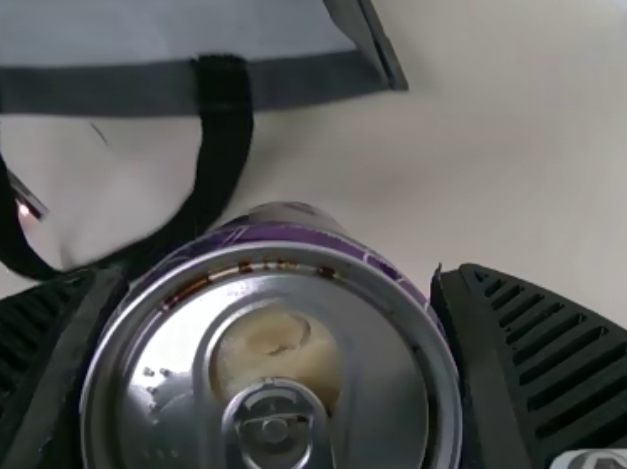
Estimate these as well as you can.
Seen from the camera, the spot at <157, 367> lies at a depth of 95mm.
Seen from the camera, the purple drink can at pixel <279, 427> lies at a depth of 91mm.
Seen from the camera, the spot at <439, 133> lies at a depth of 432mm.
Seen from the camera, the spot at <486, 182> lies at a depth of 420mm.
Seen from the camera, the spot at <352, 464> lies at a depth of 96mm.
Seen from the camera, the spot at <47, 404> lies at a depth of 84mm.
